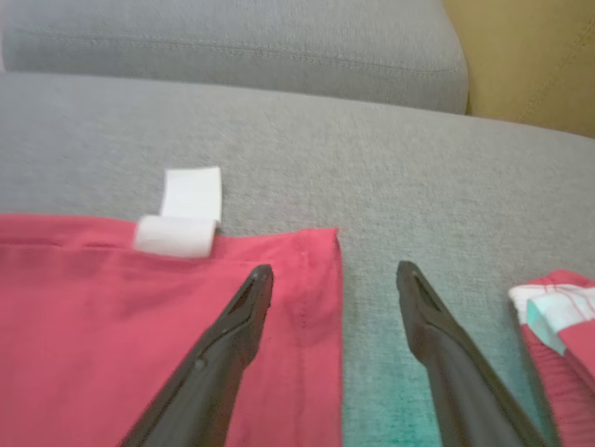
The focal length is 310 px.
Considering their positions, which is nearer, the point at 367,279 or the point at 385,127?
the point at 367,279

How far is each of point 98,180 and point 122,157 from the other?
0.062 ft

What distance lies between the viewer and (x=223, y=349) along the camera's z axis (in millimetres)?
72

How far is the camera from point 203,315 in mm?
110

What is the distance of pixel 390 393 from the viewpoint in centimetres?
10.1

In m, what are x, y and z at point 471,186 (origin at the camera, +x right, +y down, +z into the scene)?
(0.103, -0.022, 0.174)

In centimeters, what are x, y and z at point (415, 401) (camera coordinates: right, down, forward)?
(4.2, 6.3, 10.0)

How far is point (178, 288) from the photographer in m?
0.116

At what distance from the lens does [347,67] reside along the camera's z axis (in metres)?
0.338

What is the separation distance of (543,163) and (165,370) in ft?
0.847

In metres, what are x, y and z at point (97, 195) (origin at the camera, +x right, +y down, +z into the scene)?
(-0.089, -0.012, 0.147)

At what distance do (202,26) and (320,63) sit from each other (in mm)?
123

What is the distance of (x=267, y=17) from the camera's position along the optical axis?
0.339 metres

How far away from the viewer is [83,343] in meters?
0.103

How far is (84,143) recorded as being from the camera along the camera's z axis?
0.565 ft

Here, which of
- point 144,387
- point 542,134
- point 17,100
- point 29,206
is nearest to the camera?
point 144,387

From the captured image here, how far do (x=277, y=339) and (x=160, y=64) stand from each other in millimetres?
332

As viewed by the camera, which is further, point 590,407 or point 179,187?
point 179,187

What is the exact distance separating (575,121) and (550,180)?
20.6 cm

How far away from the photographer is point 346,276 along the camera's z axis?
0.128 meters

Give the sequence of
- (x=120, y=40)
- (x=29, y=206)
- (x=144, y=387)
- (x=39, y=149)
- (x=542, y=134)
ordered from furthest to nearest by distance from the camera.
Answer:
(x=120, y=40), (x=542, y=134), (x=39, y=149), (x=29, y=206), (x=144, y=387)

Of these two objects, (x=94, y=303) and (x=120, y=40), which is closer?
(x=94, y=303)

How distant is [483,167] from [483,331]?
117 millimetres
